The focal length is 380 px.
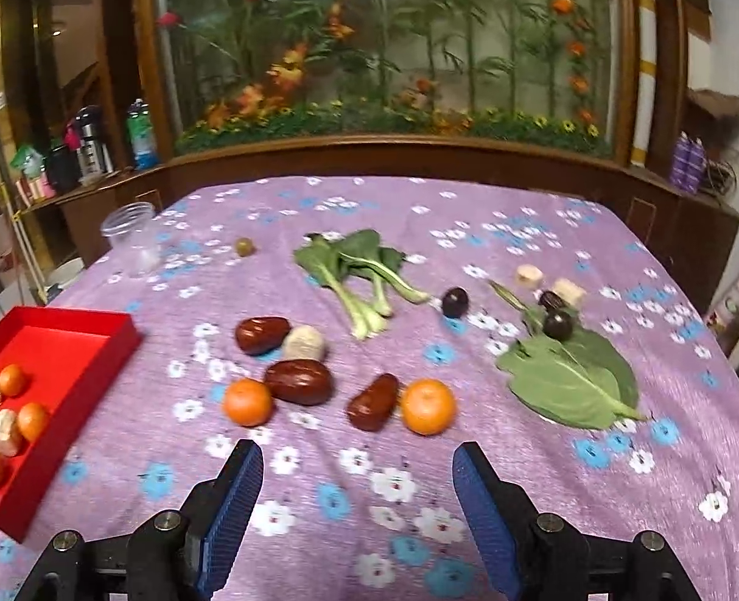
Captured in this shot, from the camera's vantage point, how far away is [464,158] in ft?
4.001

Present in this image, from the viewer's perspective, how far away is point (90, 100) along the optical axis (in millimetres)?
1378

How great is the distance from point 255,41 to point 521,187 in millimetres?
1120

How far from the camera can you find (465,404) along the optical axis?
0.244 m

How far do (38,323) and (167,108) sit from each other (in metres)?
1.303

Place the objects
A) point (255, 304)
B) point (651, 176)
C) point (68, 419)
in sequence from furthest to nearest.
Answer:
point (651, 176)
point (255, 304)
point (68, 419)

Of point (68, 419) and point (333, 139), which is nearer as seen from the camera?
point (68, 419)

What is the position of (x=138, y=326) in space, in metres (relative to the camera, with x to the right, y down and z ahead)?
(-0.244, 0.021, 0.342)

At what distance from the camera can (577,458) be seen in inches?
7.97

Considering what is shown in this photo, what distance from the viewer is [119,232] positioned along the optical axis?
39.5 centimetres

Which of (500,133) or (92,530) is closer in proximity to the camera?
(92,530)

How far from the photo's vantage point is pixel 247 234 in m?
0.507

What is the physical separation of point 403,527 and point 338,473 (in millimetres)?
53

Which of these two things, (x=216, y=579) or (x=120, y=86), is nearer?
(x=216, y=579)

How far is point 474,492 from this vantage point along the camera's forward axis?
3.14 inches

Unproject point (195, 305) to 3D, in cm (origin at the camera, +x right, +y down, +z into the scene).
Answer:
(-18.5, 0.1, 36.7)

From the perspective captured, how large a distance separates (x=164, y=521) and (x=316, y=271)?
33.0 centimetres

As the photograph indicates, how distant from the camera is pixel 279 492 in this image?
19.5cm

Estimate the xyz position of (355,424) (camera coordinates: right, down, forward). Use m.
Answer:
(-0.009, 0.079, 0.228)

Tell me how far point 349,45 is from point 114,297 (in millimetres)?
1174

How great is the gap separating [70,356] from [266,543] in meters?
0.298

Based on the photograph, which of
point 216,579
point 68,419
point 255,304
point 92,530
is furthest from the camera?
point 255,304

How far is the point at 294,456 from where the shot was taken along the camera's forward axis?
0.711 feet
